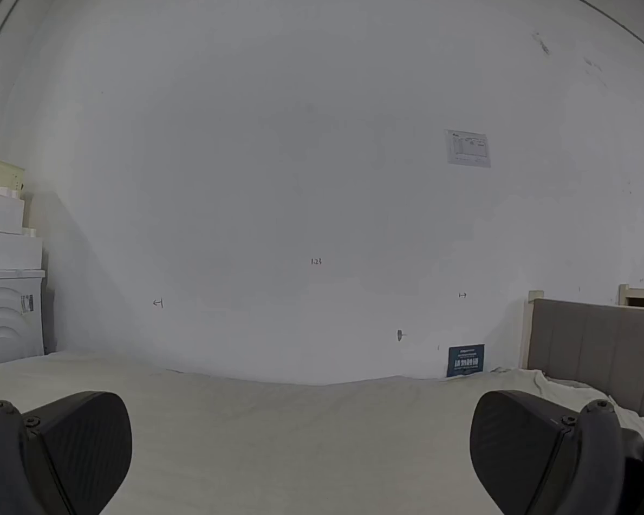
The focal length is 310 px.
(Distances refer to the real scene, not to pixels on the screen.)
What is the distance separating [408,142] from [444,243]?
0.447m

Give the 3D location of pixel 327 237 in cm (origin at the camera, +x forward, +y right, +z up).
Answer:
(117.0, 2.3, 7.6)

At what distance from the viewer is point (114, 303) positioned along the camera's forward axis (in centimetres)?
112.1

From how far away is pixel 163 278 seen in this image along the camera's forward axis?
1136 millimetres

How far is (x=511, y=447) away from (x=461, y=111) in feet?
4.853

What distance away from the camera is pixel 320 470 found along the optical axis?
540 mm

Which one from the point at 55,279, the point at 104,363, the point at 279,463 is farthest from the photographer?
the point at 55,279

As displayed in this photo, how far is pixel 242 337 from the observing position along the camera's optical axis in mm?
1138

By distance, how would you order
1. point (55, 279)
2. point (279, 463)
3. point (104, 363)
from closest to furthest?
point (279, 463)
point (104, 363)
point (55, 279)

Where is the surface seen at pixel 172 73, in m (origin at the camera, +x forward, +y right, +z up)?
(1.173, -0.705, 0.875)

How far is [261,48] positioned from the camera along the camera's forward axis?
3.921 ft

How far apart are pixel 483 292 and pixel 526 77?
3.896 ft

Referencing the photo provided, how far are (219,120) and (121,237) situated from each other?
0.662 meters

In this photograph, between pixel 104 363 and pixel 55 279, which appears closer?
pixel 104 363

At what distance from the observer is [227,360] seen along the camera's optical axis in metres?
1.130

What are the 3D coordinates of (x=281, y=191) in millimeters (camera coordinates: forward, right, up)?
(1170, -155, 258)

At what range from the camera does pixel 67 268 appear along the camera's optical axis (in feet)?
3.660

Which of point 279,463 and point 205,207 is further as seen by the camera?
point 205,207

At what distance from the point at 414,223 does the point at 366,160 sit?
0.316 m

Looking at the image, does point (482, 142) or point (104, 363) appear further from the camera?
point (482, 142)

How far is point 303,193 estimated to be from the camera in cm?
117.4

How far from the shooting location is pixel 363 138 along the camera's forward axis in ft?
3.912

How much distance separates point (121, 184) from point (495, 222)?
1652 mm
